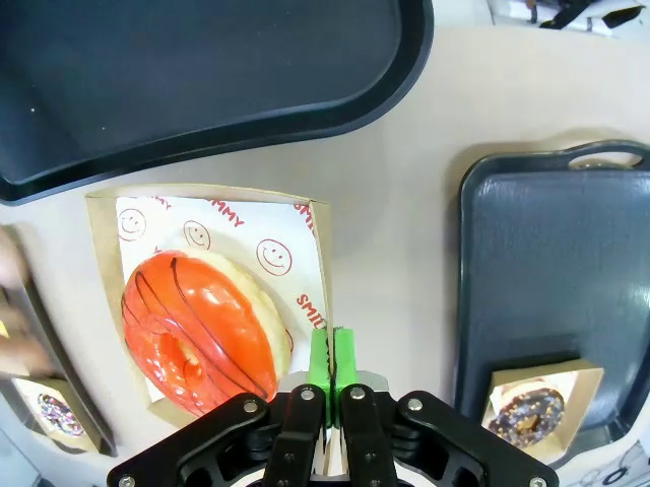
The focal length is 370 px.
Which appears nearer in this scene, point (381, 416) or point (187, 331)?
point (381, 416)

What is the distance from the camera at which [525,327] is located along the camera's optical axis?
1.034 ft

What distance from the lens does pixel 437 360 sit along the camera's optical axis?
0.336 metres

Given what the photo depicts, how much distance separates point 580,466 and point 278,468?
604 mm

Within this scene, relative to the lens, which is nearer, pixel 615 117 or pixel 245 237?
pixel 245 237

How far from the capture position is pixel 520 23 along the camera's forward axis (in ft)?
0.696

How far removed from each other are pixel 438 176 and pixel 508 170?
5.7 centimetres

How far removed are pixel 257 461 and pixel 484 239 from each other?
0.255m

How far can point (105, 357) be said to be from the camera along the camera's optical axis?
0.391 metres

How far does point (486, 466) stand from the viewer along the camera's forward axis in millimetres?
70

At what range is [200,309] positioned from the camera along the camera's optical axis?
5.55 inches

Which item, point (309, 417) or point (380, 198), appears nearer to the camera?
point (309, 417)

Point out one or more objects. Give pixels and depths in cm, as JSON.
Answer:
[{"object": "paper-lined box", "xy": [306, 217], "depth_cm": 13.8}]

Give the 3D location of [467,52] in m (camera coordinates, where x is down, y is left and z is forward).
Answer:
(-0.145, -0.100, 0.227)

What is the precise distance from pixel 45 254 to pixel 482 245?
18.24 inches

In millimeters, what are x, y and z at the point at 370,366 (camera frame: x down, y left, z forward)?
(112, -39, 348)

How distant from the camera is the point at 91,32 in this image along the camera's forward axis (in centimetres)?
23.6

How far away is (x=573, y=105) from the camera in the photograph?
0.231 meters
